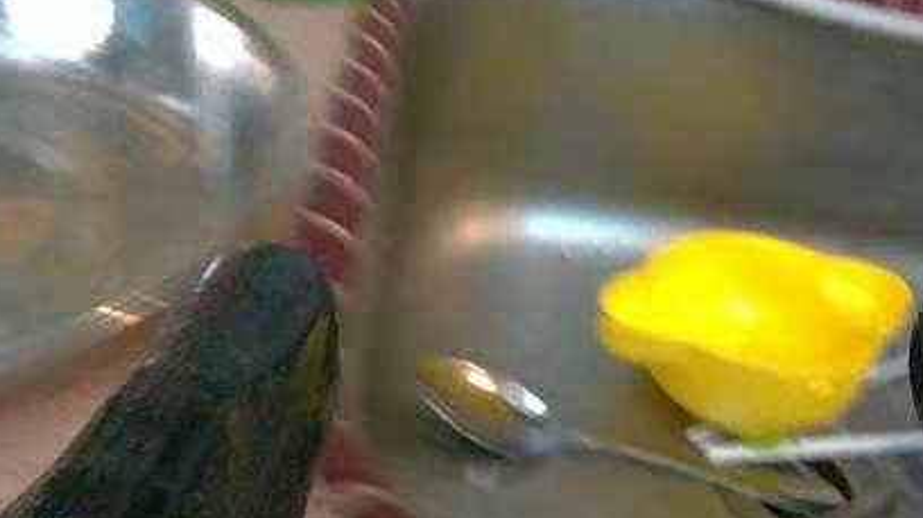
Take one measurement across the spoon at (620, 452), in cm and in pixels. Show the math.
Real size ≈ 17.1 cm
Edge pixels: (419, 387), (806, 513)
Size in the image = √((806 − 419)² + (513 − 387)²) = 407 px
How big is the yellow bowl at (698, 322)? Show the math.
Real size ≈ 11.6 cm
Edge pixels: (601, 298), (871, 366)
Size in the image = √((871 − 601)² + (366 − 298)²) = 278 px
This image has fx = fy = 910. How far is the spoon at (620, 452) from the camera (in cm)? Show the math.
Distance = focal length × real size ÷ size in the image = 910 × 17.1 ÷ 407 = 38.2 cm
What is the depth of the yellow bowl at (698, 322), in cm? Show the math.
Distance = focal length × real size ÷ size in the image = 910 × 11.6 ÷ 278 = 38.0 cm
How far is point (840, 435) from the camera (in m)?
0.415
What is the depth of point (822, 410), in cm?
37.3
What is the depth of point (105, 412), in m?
0.072
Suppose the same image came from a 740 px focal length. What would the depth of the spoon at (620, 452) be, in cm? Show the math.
Distance = focal length × real size ÷ size in the image = 740 × 17.1 ÷ 407 = 31.1 cm
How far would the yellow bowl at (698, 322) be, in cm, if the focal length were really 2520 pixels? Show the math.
Distance = focal length × real size ÷ size in the image = 2520 × 11.6 ÷ 278 = 105.2 cm
